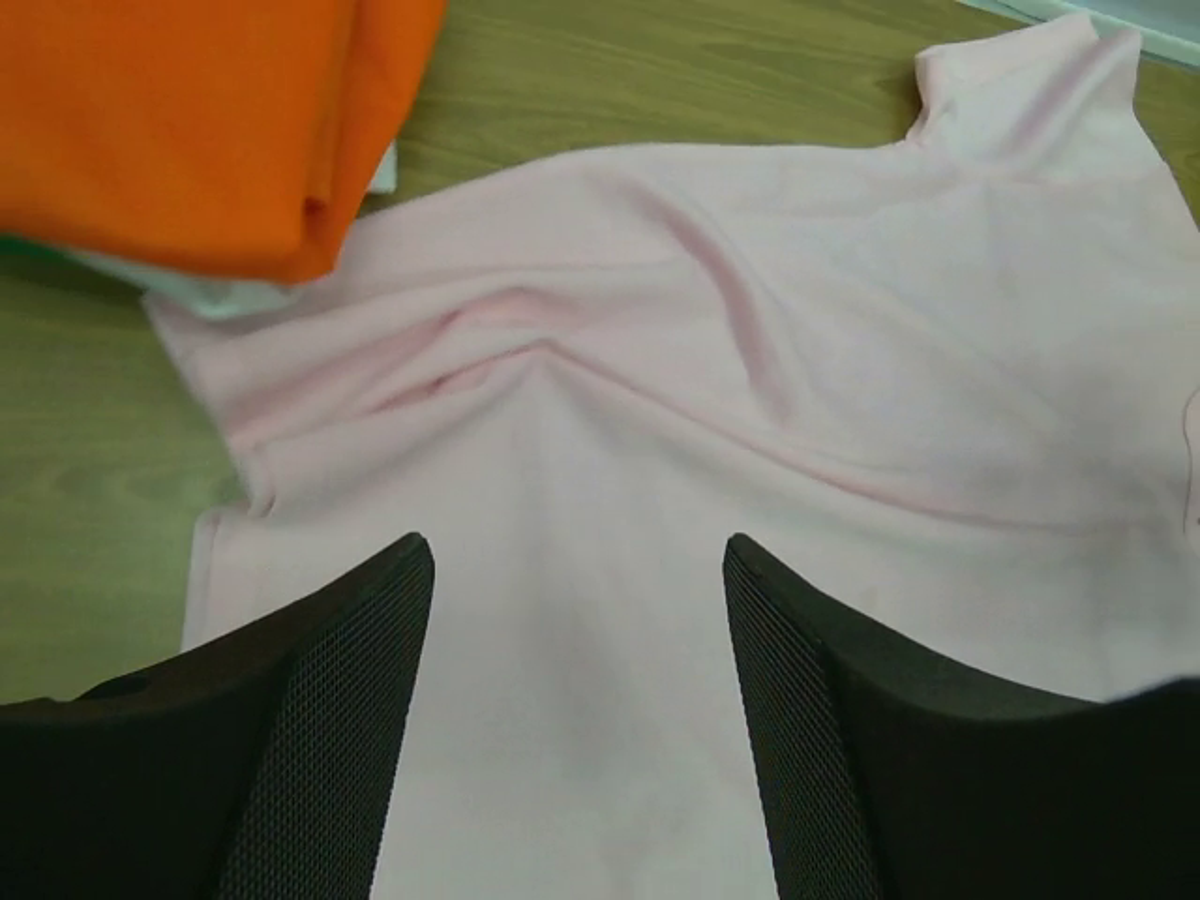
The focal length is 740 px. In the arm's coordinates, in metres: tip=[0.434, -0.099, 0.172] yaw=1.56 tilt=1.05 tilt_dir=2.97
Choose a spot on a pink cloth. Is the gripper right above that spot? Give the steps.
Pink cloth: at (906, 360)
Where the gripper would land: (487, 563)
Offset right in the picture ≈ 0.204 m
Offset up in the picture ≈ 0.100 m
Picture right, in the arm's axes = (cos(yaw), sin(yaw)) = (cos(1.56), sin(1.56)) = (0.011, 1.000)
Picture up, in the arm's axes = (-sin(yaw), cos(yaw)) = (-1.000, 0.011)
Move = offset right × picture right + offset up × picture up = 0.204 × (0.011, 1.000) + 0.100 × (-1.000, 0.011) = (-0.098, 0.205) m
Target = tip + move = (0.434, -0.099) + (-0.098, 0.205) = (0.336, 0.106) m
Distance to move = √((-0.098)² + 0.205²) = 0.227 m
Lined up (within 0.02 m)? 0.227 ≥ 0.02, so no
